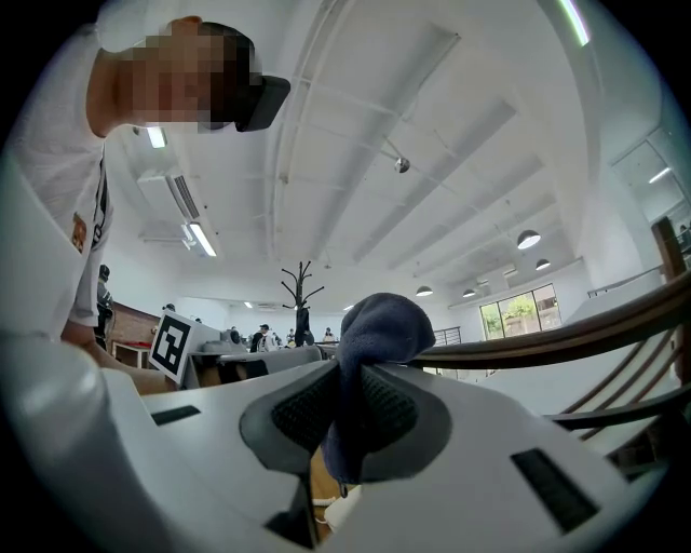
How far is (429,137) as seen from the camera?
2297 millimetres

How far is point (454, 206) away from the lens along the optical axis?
3760mm

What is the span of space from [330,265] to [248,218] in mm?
3244

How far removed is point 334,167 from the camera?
2880 millimetres

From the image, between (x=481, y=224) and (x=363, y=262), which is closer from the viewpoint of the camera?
(x=481, y=224)

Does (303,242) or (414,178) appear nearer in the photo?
(414,178)

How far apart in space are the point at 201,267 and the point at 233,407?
6.97m

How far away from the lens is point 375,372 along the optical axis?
88 mm

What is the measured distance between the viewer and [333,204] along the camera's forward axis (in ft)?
12.36

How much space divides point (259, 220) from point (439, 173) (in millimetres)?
4497

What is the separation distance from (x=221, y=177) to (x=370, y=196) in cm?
330.1

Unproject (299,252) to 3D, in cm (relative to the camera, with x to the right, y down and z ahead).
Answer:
(-163.5, -97.4, 546.5)

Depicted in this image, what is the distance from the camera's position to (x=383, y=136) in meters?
2.33

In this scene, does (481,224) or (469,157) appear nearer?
(469,157)

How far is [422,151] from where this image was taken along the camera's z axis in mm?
2585

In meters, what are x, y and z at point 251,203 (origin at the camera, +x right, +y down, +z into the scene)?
(-2.220, -1.780, 3.260)

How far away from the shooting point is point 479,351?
36.3 cm
